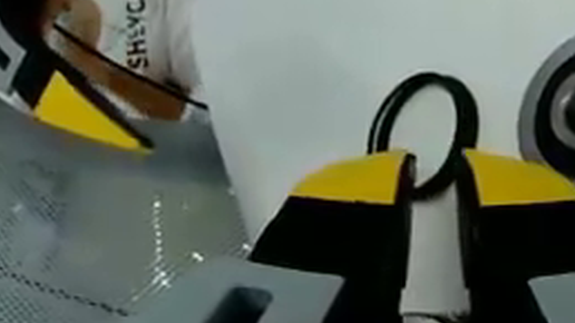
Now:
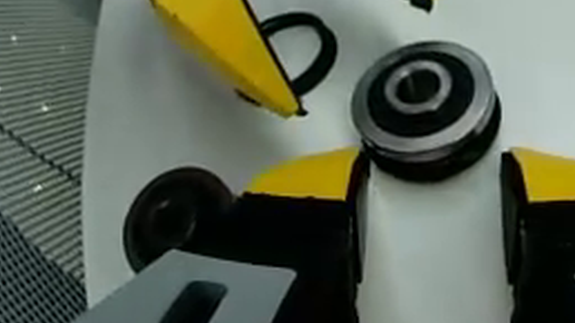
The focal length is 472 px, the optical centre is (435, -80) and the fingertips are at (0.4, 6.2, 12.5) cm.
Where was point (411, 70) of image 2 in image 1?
[571, 90]
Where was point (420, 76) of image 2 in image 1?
out of view
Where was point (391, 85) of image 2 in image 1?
[557, 120]
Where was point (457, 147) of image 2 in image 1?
out of view
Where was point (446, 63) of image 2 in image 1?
out of view
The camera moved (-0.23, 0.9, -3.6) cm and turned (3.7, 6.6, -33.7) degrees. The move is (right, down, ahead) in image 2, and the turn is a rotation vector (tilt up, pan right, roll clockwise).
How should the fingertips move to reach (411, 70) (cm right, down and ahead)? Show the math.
In image 1: (571, 90)
Lens distortion: too large to triangulate
Depth by eye: about 13.6 cm
Right of the camera: about -0.7 cm
Down from the camera: about 4.5 cm
Offset = (right, down, depth) - fingertips = (-0.7, 4.5, 13.6) - (0.4, 6.2, 12.5) = (-1.1, -1.7, 1.1) cm
Between the fingers? maybe
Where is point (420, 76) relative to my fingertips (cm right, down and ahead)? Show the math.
In image 1: out of view, so can't triangulate
Depth by eye: about 13.4 cm
Right of the camera: about -0.4 cm
Down from the camera: about 4.6 cm
Offset = (right, down, depth) - fingertips = (-0.4, 4.6, 13.4) - (0.4, 6.2, 12.5) = (-0.8, -1.6, 0.9) cm
Between the fingers? maybe
